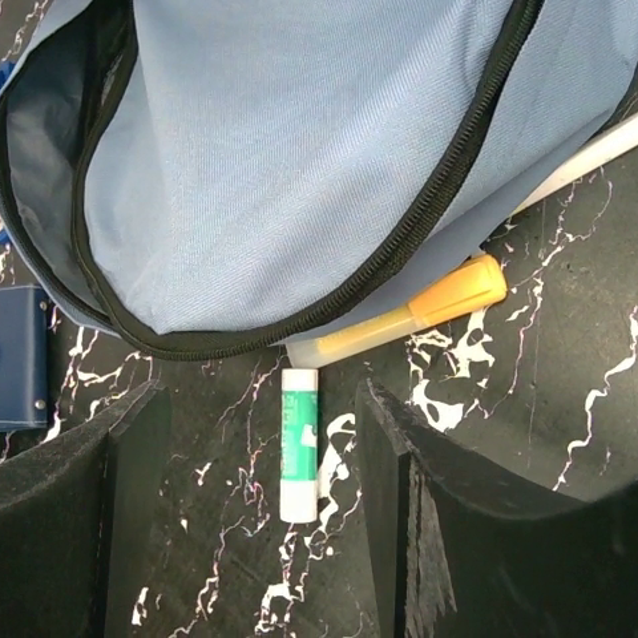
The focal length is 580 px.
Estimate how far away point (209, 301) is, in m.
0.212
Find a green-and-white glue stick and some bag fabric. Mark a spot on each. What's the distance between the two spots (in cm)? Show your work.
Green-and-white glue stick: at (298, 379), depth ~ 31.0 cm
Bag fabric: at (262, 158), depth ~ 21.6 cm
Difference in the image plane ~ 9.3 cm
Depth difference = 31.0 - 21.6 = 9.4 cm
Distance = sqrt(difference in the image plane**2 + depth difference**2) = sqrt(9.3**2 + 9.4**2) = 13.2 cm
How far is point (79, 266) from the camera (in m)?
0.303
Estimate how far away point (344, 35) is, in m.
0.224
